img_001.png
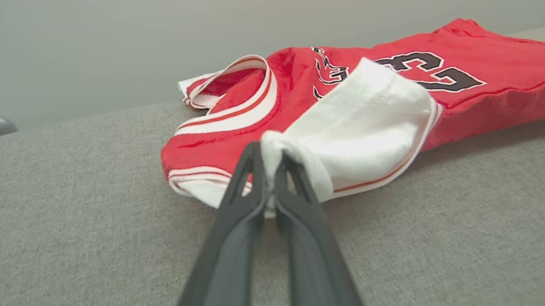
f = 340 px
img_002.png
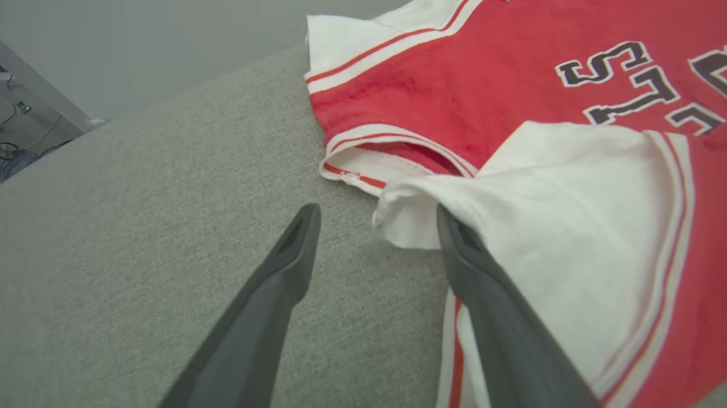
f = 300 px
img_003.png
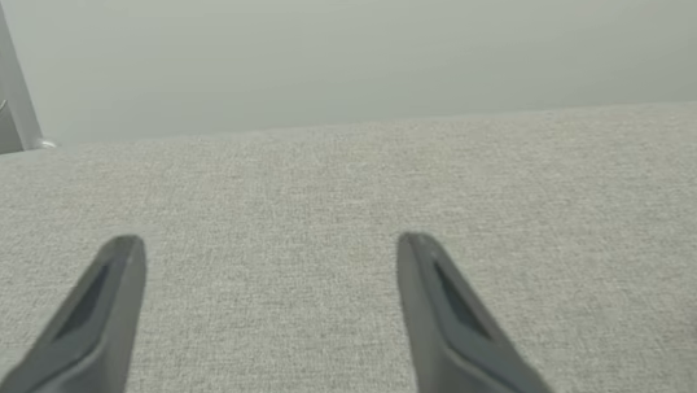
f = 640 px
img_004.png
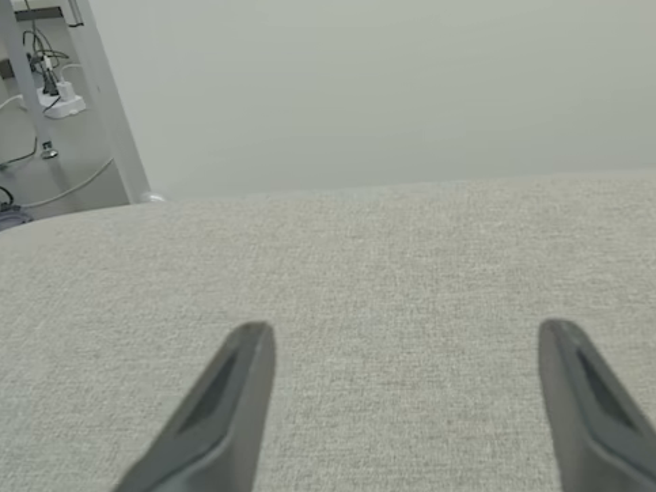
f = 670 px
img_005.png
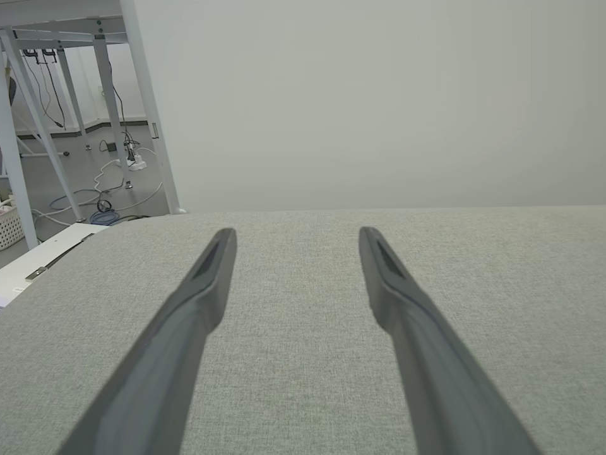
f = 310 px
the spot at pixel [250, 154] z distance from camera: 27 inches
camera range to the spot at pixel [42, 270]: 27 inches
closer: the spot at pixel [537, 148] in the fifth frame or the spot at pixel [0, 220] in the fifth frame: The spot at pixel [537, 148] in the fifth frame
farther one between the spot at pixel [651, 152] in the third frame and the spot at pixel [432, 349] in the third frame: The spot at pixel [651, 152] in the third frame
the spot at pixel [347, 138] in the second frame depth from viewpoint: 6 inches
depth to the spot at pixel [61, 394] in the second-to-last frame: 11 inches
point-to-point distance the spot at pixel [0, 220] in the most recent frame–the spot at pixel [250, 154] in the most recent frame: 42 inches
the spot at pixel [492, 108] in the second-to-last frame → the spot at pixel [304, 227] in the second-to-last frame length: 13 inches
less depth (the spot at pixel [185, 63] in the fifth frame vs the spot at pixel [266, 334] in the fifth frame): The spot at pixel [266, 334] in the fifth frame
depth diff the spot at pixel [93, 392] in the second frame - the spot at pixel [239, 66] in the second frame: -14 inches
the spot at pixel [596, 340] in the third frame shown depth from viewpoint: 10 inches
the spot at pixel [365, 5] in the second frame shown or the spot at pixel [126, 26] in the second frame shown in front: The spot at pixel [126, 26] in the second frame shown
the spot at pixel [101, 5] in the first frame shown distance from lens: 18 inches
